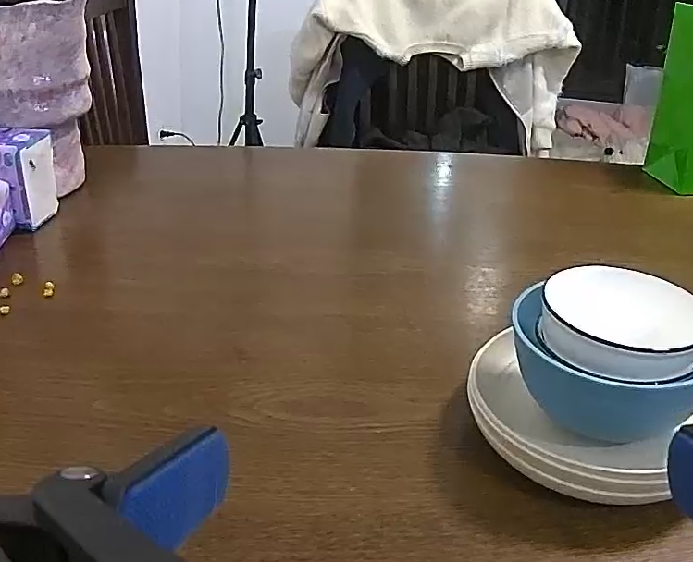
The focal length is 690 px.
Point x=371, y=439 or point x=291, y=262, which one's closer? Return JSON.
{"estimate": "point x=371, y=439"}
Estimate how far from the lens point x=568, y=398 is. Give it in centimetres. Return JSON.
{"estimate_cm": 39.3}
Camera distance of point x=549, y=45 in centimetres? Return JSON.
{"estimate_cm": 157.4}
